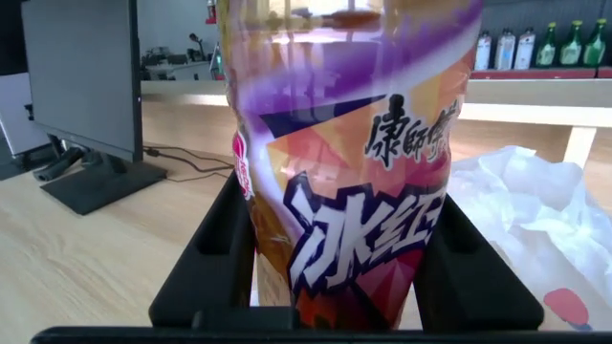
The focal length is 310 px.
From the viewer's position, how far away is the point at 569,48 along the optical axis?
1377 millimetres

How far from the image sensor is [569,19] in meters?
1.42

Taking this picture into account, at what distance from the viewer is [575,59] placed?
1380mm

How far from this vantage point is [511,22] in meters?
1.55

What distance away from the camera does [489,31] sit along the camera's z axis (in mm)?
1605

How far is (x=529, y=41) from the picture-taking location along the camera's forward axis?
146.5 centimetres

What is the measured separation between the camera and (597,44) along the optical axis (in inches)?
52.30
